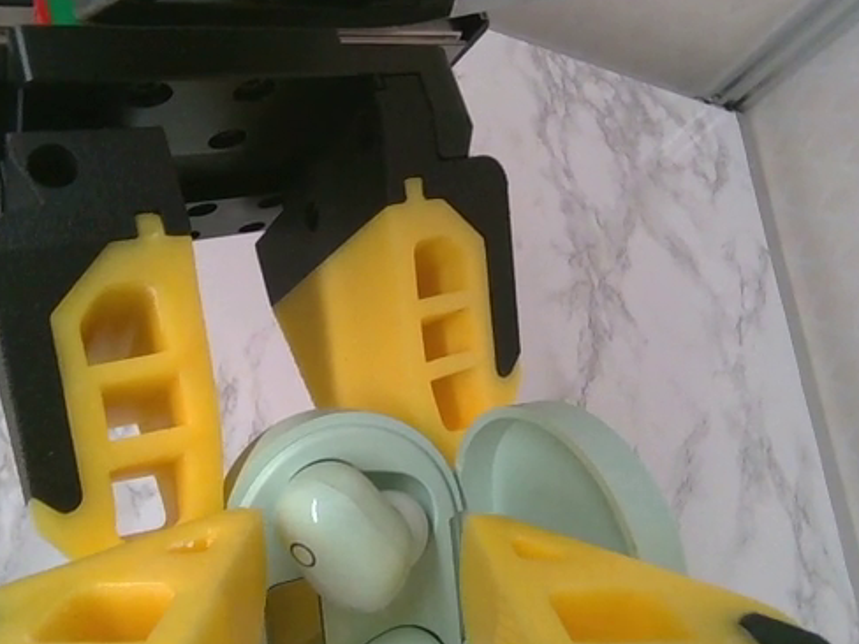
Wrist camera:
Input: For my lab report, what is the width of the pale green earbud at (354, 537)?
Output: 20 mm.
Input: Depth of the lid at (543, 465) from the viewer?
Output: 100 mm.
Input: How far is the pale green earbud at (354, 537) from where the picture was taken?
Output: 92 mm.
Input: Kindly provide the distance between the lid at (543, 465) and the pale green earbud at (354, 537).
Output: 29 mm.
